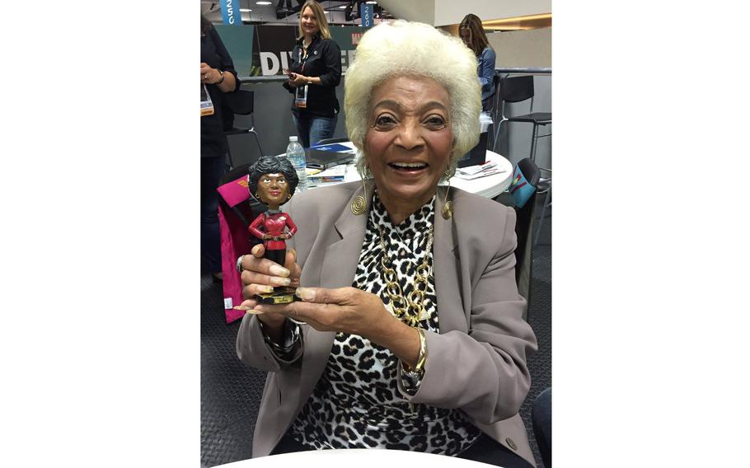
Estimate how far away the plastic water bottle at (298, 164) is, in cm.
255.6
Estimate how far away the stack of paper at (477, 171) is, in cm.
248.8
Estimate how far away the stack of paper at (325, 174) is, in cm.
242.6
